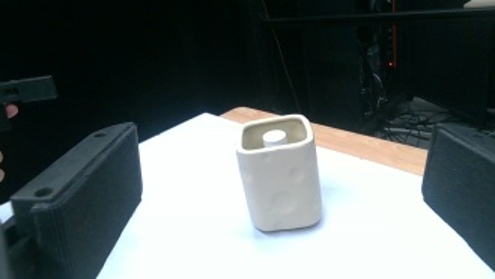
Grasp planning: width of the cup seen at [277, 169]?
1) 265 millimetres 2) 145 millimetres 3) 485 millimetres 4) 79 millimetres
4
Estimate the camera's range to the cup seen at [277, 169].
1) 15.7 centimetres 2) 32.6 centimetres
2
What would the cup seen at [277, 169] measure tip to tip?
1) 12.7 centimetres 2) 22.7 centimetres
1
